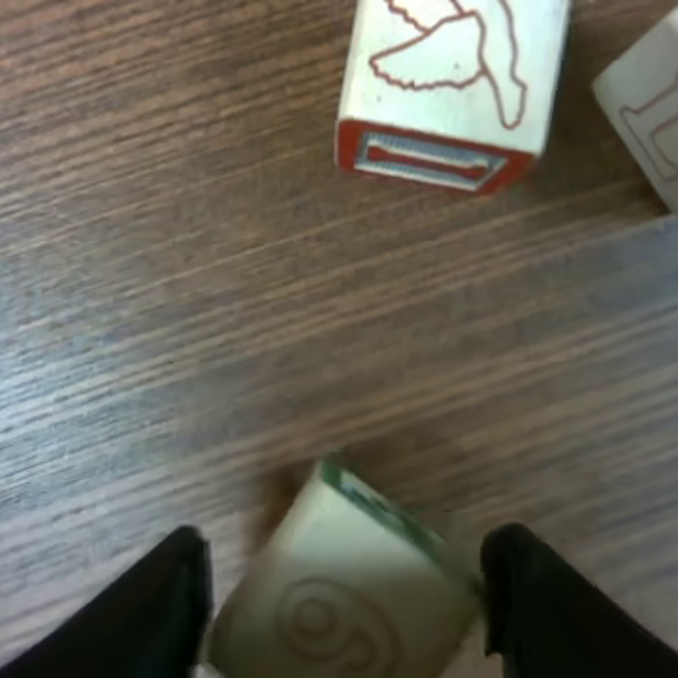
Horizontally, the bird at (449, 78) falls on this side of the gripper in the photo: right
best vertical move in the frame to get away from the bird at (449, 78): down
